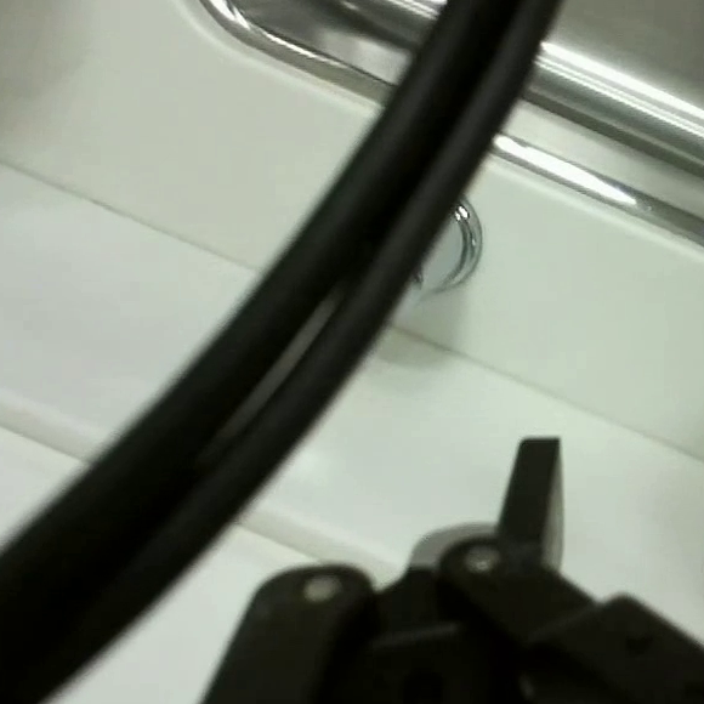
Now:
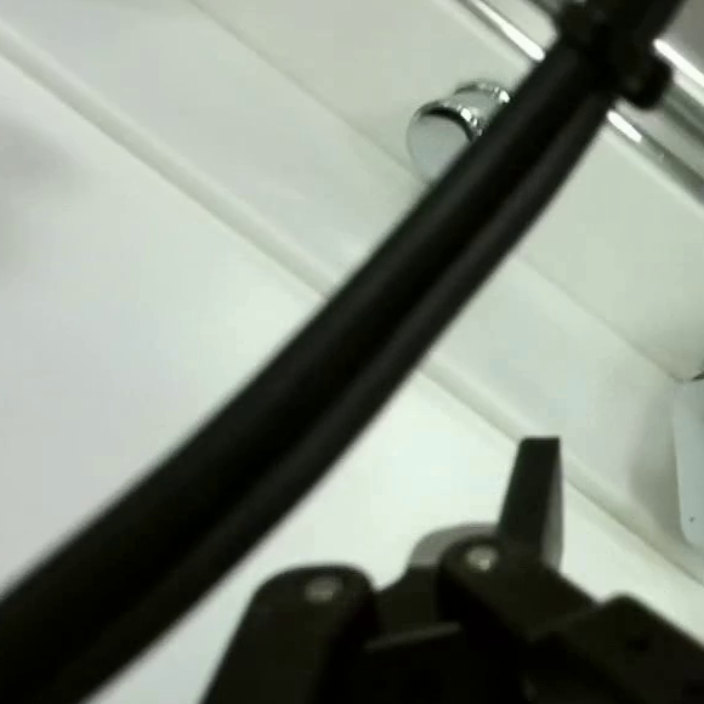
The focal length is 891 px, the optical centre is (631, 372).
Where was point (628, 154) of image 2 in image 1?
[608, 218]
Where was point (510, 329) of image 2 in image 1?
hidden
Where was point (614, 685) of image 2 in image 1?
on the gripper
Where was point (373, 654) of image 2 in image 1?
on the gripper
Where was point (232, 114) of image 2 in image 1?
[101, 309]
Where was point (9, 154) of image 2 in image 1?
out of view
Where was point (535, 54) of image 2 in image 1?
hidden
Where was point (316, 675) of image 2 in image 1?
on the gripper
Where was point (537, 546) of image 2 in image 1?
on the gripper
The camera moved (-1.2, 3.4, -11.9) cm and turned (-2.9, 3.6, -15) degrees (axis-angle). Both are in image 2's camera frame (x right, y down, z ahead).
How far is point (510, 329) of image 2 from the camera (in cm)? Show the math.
Match in image 1: hidden, so can't triangulate
Estimated depth ≈ 48.3 cm
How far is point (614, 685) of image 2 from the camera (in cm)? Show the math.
Match in image 1: it moves with the camera, so can't triangulate
Estimated depth ≈ 8.5 cm
